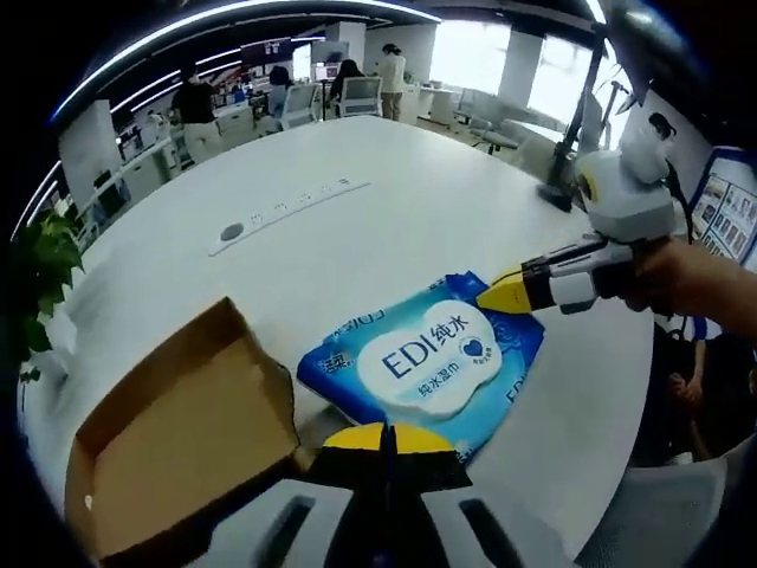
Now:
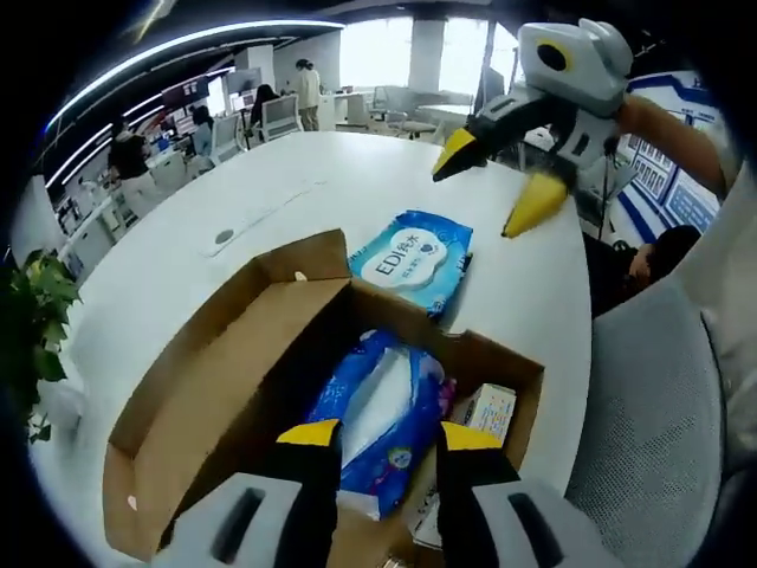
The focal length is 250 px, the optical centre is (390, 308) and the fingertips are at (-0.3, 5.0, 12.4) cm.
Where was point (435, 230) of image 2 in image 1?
[494, 319]
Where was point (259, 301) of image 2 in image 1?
[224, 358]
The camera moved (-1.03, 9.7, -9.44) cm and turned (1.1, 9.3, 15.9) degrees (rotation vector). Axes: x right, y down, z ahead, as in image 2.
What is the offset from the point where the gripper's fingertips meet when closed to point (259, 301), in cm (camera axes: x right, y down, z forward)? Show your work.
In image 1: (224, 358)
Lens distortion: too large to triangulate
Depth ≈ 24.8 cm
Right of the camera ≈ -14.4 cm
Down from the camera ≈ -0.8 cm
Offset = (right, down, depth) - fingertips = (-14.4, -0.8, 24.8) - (-0.3, 5.0, 12.4) = (-14.1, -5.8, 12.4) cm
Between the fingers? no
